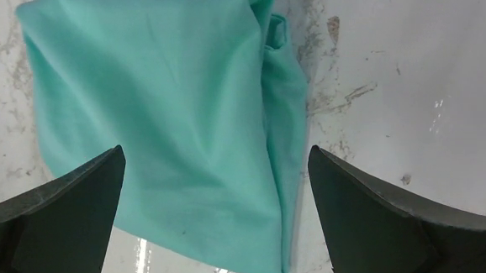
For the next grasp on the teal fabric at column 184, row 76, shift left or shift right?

Left

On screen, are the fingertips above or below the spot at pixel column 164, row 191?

Above

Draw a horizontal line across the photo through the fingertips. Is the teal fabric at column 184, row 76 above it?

Yes

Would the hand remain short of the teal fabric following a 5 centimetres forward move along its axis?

Yes

